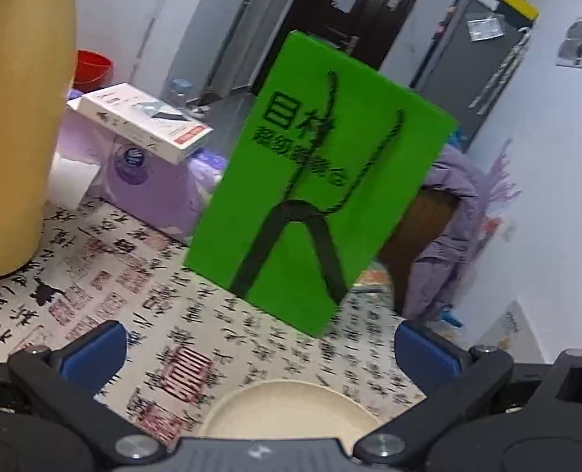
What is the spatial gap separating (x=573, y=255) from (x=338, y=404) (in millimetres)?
1319

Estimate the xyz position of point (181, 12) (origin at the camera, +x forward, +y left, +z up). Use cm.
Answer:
(233.2, 67.7, 141.7)

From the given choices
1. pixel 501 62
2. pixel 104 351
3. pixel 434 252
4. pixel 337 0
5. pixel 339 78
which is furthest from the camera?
pixel 337 0

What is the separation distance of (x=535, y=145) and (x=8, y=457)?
229.9cm

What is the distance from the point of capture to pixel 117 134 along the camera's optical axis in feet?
1.364

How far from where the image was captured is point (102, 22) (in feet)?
7.873

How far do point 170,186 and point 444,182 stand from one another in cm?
82.7

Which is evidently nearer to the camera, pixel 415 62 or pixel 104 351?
pixel 104 351

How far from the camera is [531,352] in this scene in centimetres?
121.1

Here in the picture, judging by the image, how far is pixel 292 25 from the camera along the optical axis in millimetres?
4360

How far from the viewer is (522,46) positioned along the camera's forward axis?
2449 mm

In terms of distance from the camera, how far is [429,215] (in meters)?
1.095

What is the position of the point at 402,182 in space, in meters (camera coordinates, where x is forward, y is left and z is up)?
(0.390, -0.107, 0.050)

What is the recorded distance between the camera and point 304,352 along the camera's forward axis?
44.1 centimetres

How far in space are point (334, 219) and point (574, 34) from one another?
2.325m

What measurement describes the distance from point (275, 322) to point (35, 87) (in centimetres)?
34.0

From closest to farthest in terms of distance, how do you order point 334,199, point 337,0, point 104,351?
1. point 104,351
2. point 334,199
3. point 337,0

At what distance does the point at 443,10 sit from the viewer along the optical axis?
3972 millimetres

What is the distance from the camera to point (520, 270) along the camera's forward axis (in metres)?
1.557

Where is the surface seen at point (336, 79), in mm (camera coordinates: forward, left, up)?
(359, -43, 140)

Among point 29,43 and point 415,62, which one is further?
point 415,62

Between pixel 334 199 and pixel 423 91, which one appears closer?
pixel 334 199

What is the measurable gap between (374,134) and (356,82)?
0.167ft
